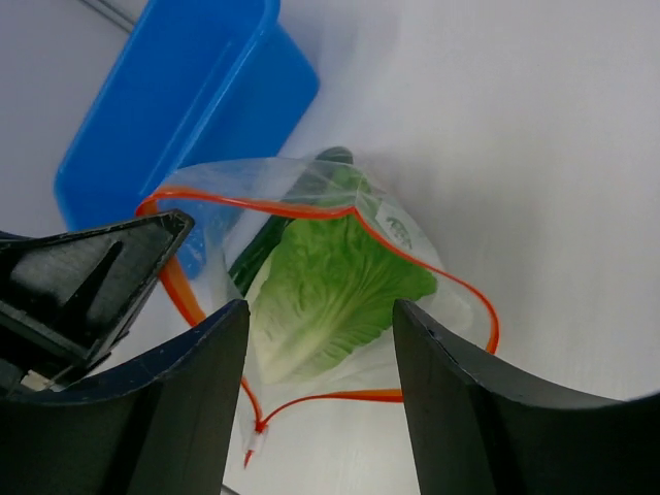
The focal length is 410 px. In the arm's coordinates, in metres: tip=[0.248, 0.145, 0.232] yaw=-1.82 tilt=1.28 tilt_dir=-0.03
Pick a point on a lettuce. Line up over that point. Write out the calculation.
Lettuce: at (326, 288)
Going straight down, the gripper lands at: (485, 351)
Offset right in the picture ≈ -0.061 m
Offset up in the picture ≈ 0.034 m
Picture right, in the arm's axes = (cos(yaw), sin(yaw)) = (cos(-1.82), sin(-1.82)) = (-0.247, -0.969)
Picture up, in the arm's axes = (-sin(yaw), cos(yaw)) = (0.969, -0.247)
Move = offset right × picture right + offset up × picture up = -0.061 × (-0.247, -0.969) + 0.034 × (0.969, -0.247) = (0.048, 0.051) m
Target = tip + move = (0.248, 0.145) + (0.048, 0.051) = (0.296, 0.196) m
Distance to move = √(0.048² + 0.051²) = 0.070 m
Already lined up (within 0.02 m)? 0.070 ≥ 0.02, so no
